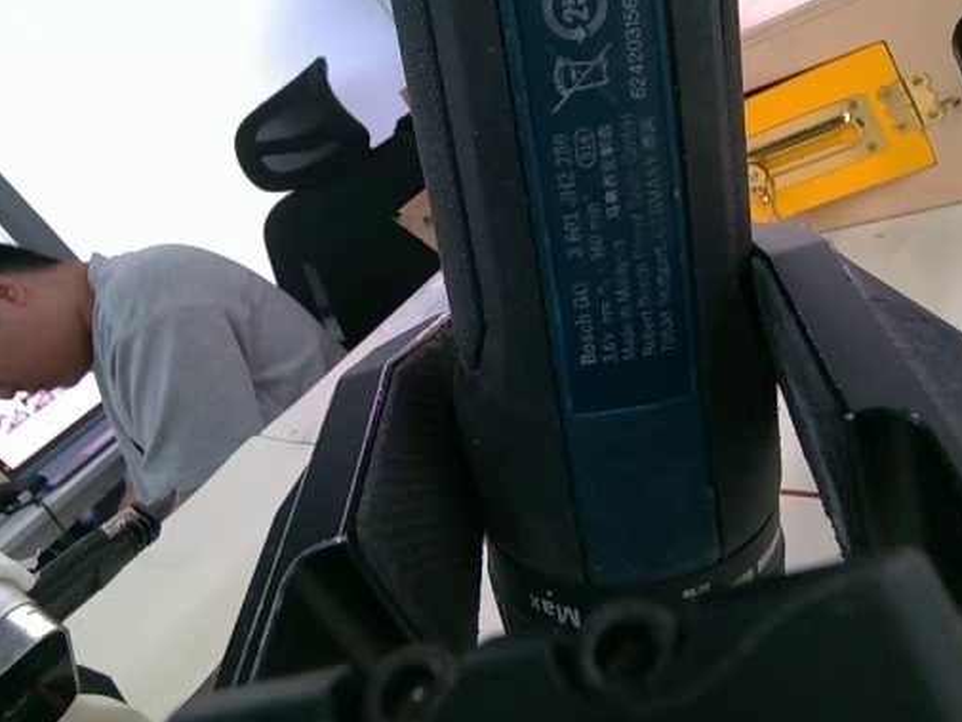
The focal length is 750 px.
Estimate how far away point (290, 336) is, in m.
1.03
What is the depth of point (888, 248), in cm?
38.9
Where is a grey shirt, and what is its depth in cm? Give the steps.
Position in the image: (204, 349)
Endpoints: (105, 408), (255, 275)
Size in the image = sqrt((255 - 105)^2 + (408 - 275)^2) = 200 px
True size: about 24.9 cm
Depth = focal length * true size / size in the image = 750 * 24.9 / 200 = 93.4 cm
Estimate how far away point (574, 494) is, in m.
0.07
